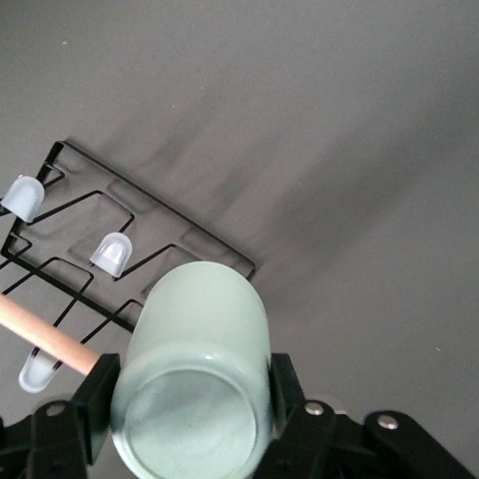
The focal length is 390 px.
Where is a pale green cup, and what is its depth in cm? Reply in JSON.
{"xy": [193, 404], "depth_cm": 12.9}
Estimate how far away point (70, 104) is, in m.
0.352
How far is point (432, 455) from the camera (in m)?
0.091
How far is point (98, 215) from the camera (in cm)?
37.5
